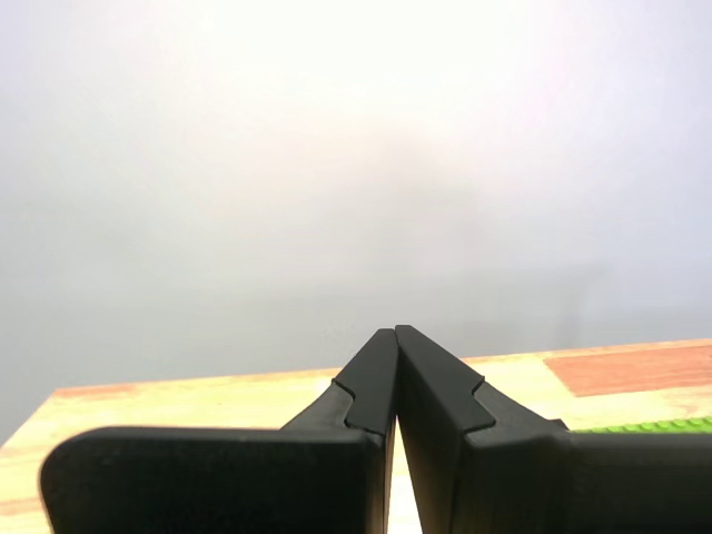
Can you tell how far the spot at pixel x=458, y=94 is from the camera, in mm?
939 mm
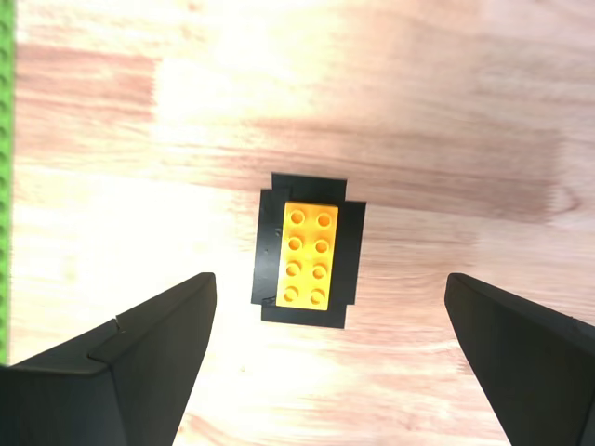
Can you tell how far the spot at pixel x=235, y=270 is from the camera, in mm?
253 mm
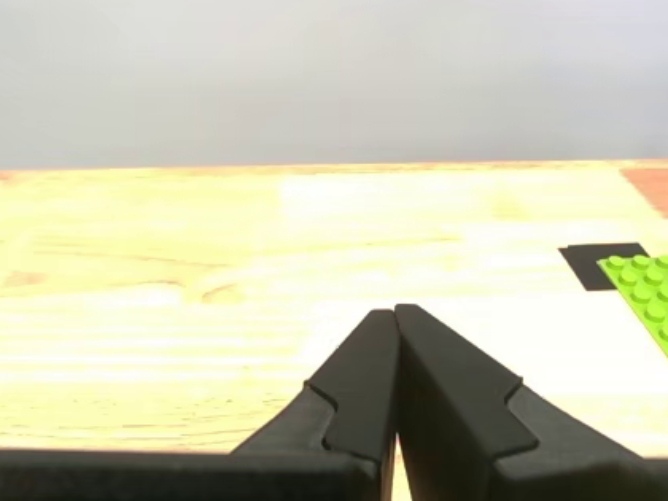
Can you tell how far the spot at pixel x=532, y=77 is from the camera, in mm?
1009 mm
